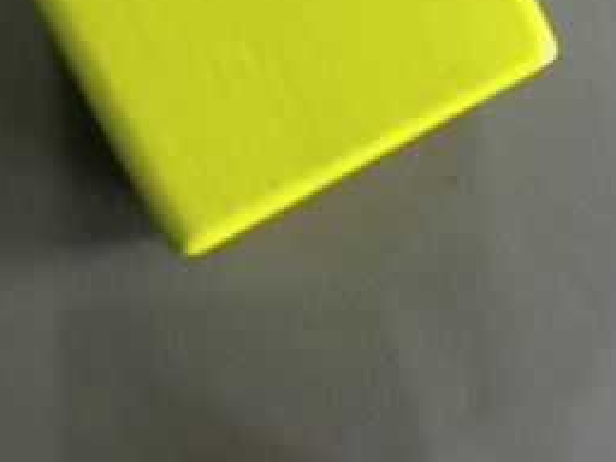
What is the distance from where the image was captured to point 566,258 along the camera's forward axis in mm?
180

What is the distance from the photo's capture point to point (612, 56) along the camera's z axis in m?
0.178

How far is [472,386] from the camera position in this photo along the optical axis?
0.180 m

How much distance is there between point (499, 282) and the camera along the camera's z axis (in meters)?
0.179

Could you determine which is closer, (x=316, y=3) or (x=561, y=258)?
(x=316, y=3)

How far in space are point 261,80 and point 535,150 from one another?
6.8cm

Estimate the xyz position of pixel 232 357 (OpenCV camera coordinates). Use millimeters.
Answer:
(-12, 20, 177)

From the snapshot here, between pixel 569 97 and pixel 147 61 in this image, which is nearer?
pixel 147 61

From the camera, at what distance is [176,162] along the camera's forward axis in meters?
0.124

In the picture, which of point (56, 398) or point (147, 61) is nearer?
point (147, 61)

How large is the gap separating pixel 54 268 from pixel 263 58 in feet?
0.217

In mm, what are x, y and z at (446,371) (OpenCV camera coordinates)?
(22, 23, 180)

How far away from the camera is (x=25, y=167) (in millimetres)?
173

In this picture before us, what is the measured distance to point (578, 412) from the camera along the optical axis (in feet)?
0.596

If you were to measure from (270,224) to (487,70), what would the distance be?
0.059 metres

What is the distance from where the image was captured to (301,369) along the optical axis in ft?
0.585

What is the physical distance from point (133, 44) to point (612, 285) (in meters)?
0.094

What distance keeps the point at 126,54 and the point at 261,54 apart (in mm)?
15

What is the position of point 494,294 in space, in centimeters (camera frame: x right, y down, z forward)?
(3.0, 1.0, 17.9)

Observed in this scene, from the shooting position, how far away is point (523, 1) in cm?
12.6
